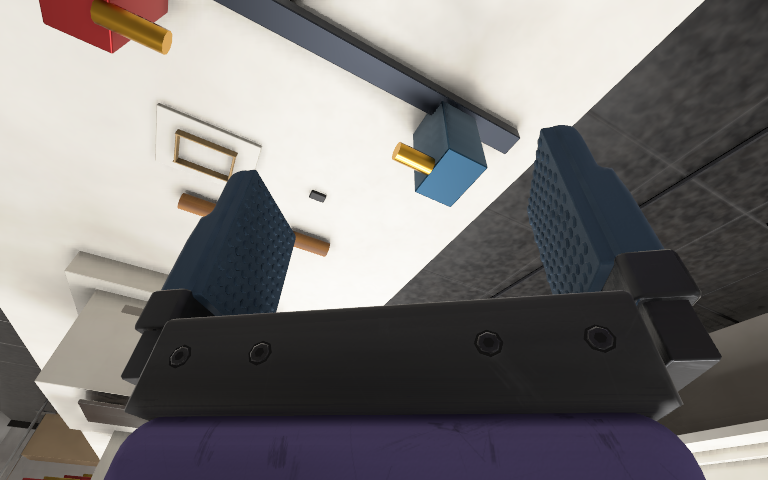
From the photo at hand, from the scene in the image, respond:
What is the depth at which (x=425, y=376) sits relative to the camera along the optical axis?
59 millimetres

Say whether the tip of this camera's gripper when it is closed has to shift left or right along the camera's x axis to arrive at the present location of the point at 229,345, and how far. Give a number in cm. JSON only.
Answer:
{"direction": "left", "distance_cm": 3.6}

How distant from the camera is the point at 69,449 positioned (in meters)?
5.117

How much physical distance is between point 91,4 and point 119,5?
0.90 inches

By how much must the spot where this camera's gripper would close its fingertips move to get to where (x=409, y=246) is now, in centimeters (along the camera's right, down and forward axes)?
(5.2, 3.2, 64.7)

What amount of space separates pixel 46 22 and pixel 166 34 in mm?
116

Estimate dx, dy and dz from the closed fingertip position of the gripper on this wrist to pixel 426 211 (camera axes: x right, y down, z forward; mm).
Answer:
(79, -38, 564)

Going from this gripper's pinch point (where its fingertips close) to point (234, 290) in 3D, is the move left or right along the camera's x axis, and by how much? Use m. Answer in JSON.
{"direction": "left", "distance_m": 0.050}

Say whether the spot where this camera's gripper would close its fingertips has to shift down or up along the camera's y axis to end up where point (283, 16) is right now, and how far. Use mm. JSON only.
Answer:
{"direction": "up", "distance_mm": 251}

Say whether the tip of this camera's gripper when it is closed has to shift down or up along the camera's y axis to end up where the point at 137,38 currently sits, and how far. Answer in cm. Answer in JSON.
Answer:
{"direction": "up", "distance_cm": 17.6}

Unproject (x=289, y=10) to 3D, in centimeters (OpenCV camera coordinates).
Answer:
(-11.2, -27.3, 41.6)

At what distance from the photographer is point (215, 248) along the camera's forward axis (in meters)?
0.101

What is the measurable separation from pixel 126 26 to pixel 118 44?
0.048 m

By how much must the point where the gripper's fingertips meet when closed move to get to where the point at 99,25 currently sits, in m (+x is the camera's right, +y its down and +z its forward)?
(-0.281, -0.190, 0.210)

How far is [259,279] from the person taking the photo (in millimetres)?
119

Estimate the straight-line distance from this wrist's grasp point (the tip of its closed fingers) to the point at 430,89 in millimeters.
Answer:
404

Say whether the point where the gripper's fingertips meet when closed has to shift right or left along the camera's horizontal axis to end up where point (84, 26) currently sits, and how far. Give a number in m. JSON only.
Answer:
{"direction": "left", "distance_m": 0.297}

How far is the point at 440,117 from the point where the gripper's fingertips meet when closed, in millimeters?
384

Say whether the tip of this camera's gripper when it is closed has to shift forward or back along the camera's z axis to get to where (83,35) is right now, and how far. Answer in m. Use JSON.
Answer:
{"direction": "forward", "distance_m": 0.217}

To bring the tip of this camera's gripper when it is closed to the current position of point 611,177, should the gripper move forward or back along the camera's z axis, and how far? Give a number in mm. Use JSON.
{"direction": "back", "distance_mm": 42}
